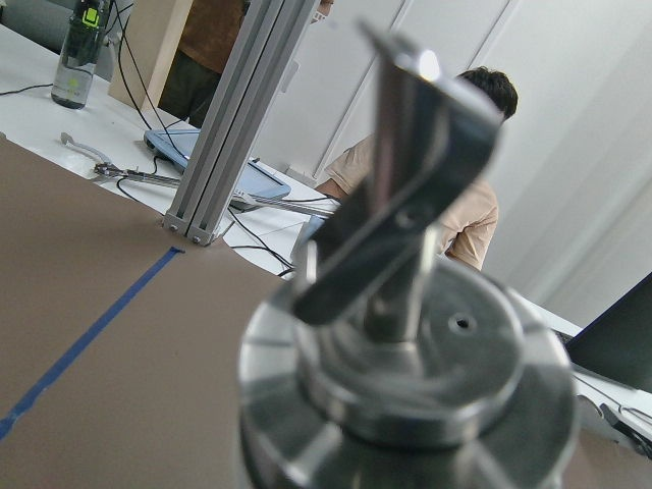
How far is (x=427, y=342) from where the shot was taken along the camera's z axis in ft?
0.452

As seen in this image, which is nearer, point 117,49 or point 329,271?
point 329,271

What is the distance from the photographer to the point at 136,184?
2.847 ft

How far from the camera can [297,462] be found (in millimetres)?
121

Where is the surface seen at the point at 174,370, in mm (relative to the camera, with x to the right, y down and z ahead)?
(-140, 117, 431)

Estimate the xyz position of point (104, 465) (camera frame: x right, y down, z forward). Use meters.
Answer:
(-0.157, 0.157, 0.331)

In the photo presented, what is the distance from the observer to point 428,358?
13.3 cm

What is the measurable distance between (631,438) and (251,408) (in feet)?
3.217

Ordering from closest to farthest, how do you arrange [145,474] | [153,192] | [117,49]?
[145,474], [153,192], [117,49]

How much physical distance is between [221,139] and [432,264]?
0.467 m

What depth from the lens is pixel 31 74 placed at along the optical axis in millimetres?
1071

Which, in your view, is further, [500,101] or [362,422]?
[500,101]

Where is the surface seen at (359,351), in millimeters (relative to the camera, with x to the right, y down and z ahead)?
(9, 31, 135)

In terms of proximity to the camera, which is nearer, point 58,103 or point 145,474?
point 145,474

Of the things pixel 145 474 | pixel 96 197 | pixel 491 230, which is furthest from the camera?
pixel 491 230

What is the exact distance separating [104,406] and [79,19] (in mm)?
868

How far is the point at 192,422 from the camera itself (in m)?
0.394

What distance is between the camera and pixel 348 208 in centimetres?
13.1

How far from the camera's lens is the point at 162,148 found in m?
1.008

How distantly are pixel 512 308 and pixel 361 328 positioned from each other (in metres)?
0.049

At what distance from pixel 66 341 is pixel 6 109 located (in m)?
0.701

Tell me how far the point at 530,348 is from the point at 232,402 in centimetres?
34.5

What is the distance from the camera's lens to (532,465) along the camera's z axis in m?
0.118
